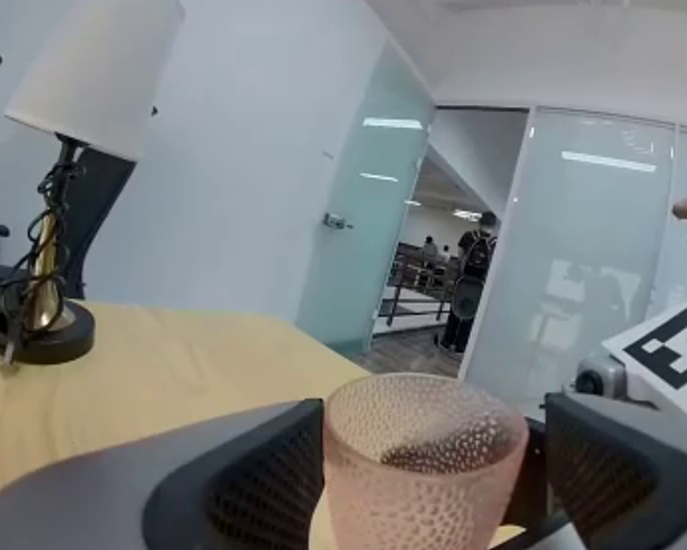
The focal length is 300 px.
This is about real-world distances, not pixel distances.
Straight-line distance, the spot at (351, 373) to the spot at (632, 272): 77.4 inches.
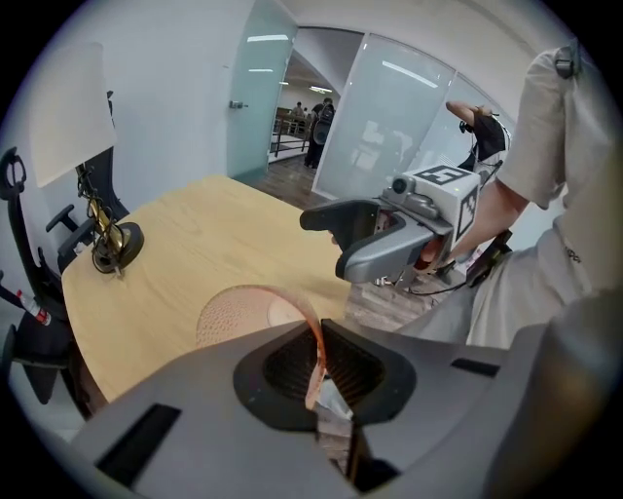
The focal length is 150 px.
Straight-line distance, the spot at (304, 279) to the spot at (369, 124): 80.0 inches.
